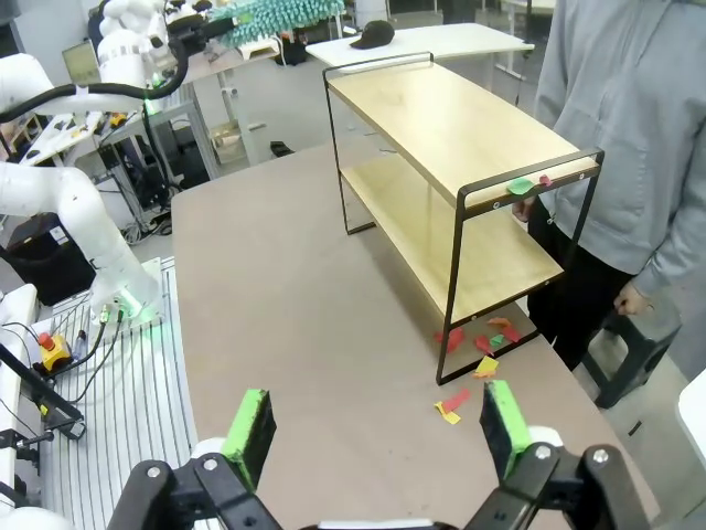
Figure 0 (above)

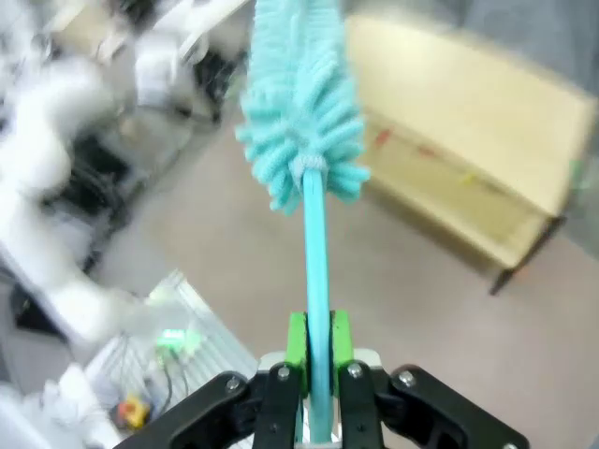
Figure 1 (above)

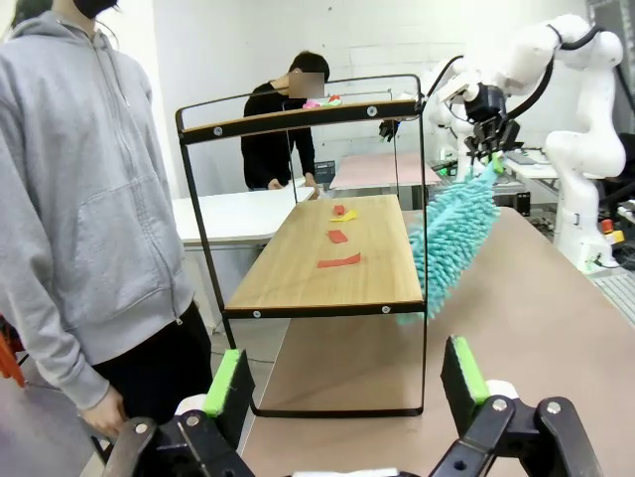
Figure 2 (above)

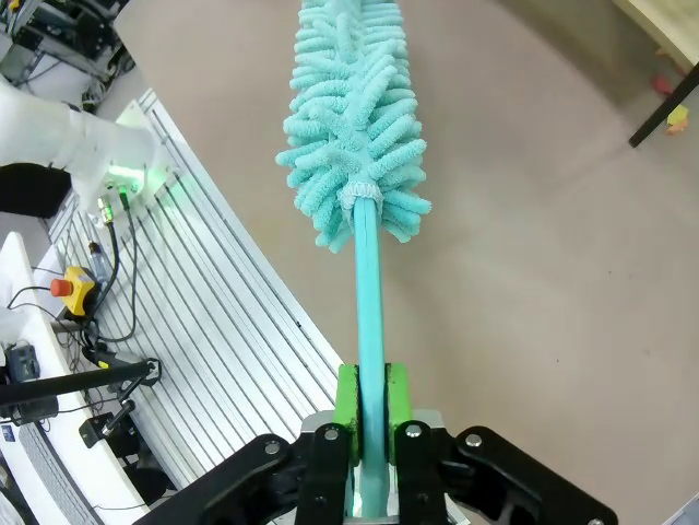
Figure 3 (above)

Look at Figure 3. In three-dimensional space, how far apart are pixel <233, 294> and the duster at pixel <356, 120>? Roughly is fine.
around 51 centimeters
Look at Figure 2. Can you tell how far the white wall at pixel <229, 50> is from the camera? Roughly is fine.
around 248 centimeters
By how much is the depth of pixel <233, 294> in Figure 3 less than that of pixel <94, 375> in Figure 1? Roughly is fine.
38 centimeters
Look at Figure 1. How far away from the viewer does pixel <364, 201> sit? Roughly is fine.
around 71 centimeters
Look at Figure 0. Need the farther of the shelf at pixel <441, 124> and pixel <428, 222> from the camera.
pixel <428, 222>
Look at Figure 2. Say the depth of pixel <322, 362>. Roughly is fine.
around 50 centimeters
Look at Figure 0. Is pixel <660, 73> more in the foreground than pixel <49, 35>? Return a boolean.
true
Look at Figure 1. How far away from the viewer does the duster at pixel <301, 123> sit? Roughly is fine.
around 16 centimeters
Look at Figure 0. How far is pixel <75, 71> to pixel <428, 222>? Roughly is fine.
around 242 centimeters
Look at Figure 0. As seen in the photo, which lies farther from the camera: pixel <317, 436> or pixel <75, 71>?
pixel <75, 71>
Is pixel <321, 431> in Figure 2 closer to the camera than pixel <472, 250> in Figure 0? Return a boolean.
true
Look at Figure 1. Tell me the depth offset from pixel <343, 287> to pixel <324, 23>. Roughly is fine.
around -48 centimeters
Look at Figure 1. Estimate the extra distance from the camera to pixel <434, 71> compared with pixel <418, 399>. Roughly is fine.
around 28 centimeters
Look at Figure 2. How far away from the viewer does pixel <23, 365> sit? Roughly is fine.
around 182 centimeters
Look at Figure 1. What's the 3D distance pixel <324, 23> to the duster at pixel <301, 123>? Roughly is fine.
around 8 centimeters
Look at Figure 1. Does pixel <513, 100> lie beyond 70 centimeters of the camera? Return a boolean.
false
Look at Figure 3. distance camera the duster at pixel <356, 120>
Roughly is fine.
around 17 centimeters
